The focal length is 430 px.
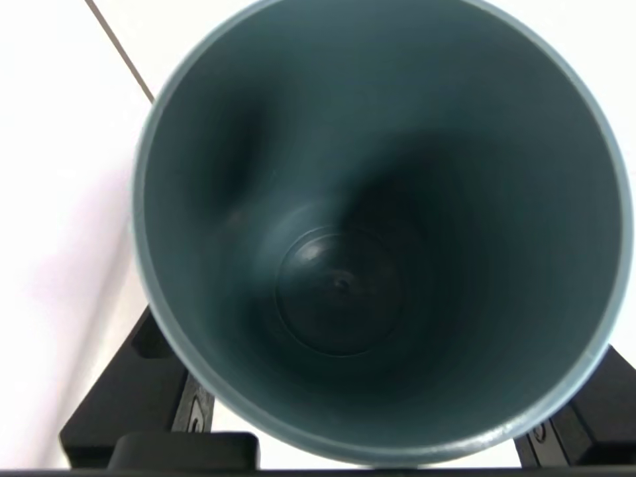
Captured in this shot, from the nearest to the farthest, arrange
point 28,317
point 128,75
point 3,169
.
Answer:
point 3,169
point 28,317
point 128,75

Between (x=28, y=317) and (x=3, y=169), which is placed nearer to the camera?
(x=3, y=169)

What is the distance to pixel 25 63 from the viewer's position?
0.189m

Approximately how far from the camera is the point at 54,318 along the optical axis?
0.227 metres

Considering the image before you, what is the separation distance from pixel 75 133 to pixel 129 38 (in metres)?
0.061

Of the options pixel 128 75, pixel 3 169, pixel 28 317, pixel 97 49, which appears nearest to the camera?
pixel 3 169

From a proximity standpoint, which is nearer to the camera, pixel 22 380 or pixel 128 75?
pixel 22 380

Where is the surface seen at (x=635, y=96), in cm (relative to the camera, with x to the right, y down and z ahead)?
(16.6, -7.4, 22.5)

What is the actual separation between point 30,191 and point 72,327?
0.279 ft

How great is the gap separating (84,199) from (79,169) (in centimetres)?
1.7

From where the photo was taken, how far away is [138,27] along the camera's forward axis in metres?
0.228

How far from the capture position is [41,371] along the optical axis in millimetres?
222

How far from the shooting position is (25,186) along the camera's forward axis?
7.79 inches

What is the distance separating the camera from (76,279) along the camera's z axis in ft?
0.791

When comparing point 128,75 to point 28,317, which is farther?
point 128,75

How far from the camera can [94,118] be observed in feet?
0.781

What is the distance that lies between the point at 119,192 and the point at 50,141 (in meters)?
0.063

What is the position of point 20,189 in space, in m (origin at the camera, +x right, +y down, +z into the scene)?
(-0.139, -0.023, 0.196)

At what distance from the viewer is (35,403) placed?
0.221 meters

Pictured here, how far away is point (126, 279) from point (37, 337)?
72 millimetres

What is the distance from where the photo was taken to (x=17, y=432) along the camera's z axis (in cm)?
21.1

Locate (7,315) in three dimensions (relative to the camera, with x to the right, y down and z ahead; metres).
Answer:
(-0.146, 0.036, 0.195)

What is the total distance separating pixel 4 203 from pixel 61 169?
38 mm
